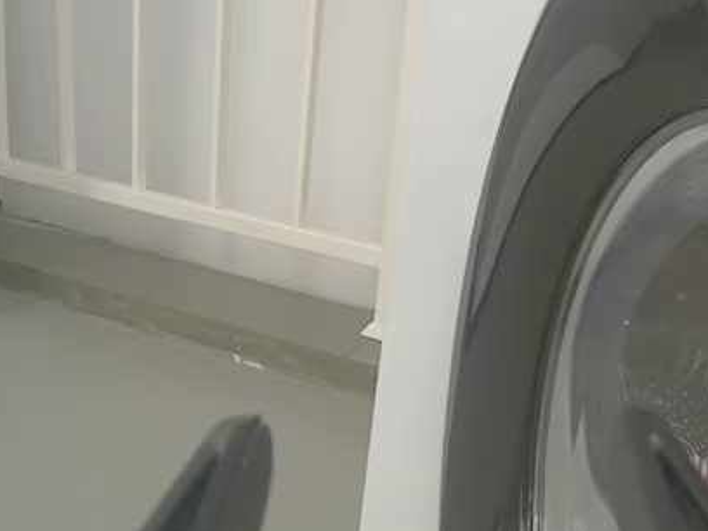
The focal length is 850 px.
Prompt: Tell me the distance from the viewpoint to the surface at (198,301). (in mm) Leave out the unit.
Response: 1674

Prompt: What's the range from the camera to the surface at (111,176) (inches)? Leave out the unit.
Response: 70.1

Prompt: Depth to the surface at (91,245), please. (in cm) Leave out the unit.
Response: 190.6

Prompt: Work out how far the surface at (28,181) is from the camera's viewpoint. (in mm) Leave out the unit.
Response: 1844

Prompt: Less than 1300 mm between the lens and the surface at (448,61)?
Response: yes

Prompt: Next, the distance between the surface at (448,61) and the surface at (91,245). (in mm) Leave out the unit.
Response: 1513

